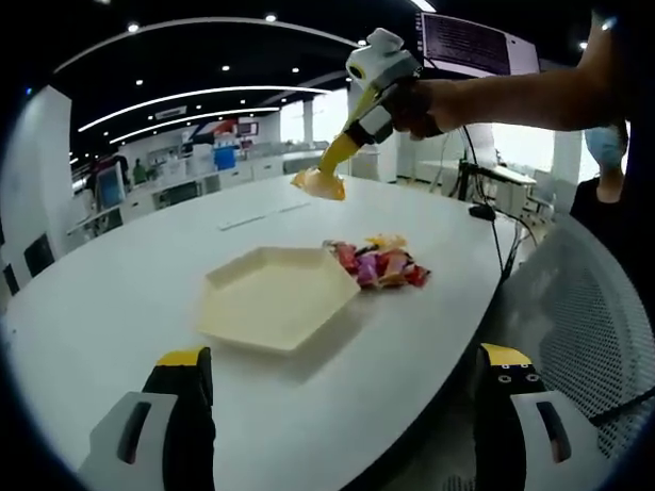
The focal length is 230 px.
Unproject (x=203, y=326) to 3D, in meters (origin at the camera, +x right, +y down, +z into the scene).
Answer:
(-0.144, 0.091, 0.220)

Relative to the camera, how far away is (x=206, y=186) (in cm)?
269.0

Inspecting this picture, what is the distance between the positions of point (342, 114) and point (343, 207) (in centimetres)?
549.4

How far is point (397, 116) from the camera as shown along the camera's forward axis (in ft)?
0.710

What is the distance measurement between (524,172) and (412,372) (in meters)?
4.610

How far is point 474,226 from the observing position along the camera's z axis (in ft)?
1.685

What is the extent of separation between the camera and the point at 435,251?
40.3 cm

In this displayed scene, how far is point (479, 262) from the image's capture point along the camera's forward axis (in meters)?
0.356

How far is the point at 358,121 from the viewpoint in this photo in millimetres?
219

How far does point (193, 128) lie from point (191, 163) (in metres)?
5.176

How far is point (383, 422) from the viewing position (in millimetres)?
143

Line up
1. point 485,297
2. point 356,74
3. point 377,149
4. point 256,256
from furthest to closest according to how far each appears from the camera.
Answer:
point 377,149 > point 256,256 > point 485,297 > point 356,74

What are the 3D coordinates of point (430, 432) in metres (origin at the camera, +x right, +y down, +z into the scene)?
(0.088, 0.164, 0.130)

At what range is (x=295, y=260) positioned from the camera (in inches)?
14.28

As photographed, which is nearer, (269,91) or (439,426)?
(439,426)

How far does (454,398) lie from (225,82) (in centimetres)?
603.0

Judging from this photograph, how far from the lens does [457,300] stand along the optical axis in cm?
27.4

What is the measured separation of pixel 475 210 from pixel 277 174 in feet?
7.991

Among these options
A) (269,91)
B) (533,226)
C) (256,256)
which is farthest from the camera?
(269,91)

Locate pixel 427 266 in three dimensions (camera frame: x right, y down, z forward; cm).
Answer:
(17.0, 3.6, 35.6)

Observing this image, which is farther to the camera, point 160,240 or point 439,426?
point 160,240

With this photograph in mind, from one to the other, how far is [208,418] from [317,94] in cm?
671.7

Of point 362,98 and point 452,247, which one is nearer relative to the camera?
point 362,98
